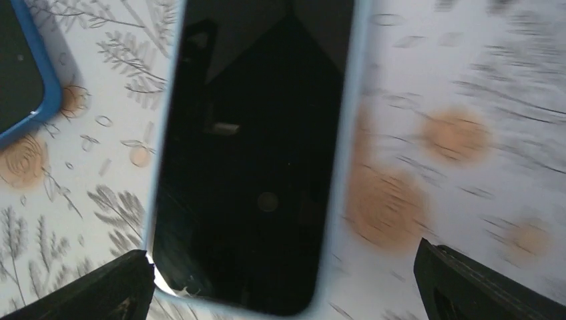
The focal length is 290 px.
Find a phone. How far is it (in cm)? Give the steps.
Location: (248, 206)
Endpoints: (163, 133), (348, 165)
Size in the image = sqrt((348 - 163)^2 + (165 - 133)^2) = 188 px
True size ≈ 8.2 cm
Distance = focal length * true size / size in the image = 290 * 8.2 / 188 = 12.6 cm
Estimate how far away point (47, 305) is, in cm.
6.0
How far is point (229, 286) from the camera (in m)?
0.118
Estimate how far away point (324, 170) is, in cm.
11.4
